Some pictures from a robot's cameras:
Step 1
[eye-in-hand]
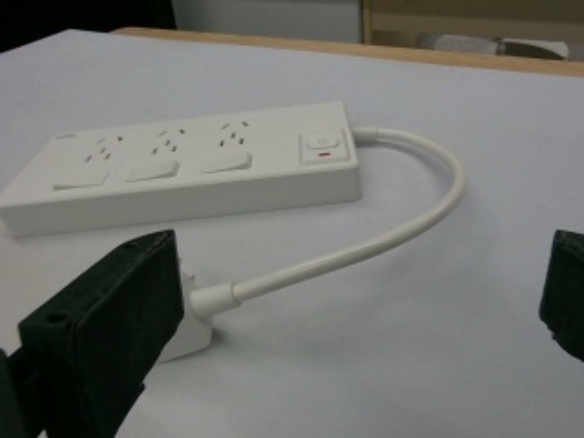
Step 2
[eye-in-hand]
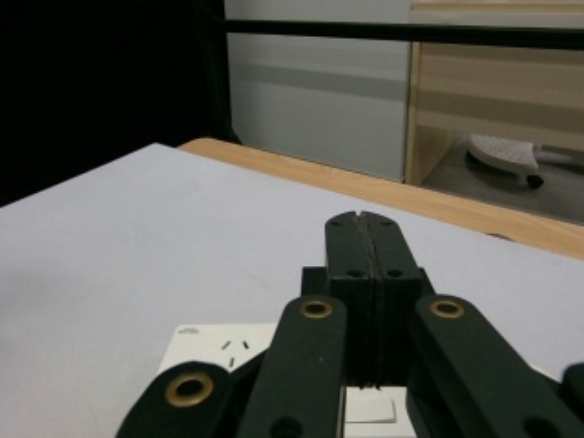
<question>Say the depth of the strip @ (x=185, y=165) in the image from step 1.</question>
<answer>24.4 cm</answer>
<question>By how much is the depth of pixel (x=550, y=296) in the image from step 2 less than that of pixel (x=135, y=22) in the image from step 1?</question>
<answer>103.5 cm</answer>
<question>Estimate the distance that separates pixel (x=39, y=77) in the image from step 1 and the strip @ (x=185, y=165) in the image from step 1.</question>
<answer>37.1 cm</answer>
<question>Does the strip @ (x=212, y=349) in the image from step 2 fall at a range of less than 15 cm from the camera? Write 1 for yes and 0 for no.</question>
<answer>0</answer>
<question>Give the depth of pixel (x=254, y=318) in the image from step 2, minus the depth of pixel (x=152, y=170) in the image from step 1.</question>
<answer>8.9 cm</answer>
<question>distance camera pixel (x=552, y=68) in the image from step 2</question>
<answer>114.2 cm</answer>
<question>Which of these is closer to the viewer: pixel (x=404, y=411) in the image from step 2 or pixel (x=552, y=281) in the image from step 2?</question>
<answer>Pixel (x=404, y=411) in the image from step 2</answer>
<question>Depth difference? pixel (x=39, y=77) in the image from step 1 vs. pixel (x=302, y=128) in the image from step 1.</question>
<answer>23.7 cm</answer>
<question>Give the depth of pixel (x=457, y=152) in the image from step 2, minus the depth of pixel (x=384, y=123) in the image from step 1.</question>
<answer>166.1 cm</answer>
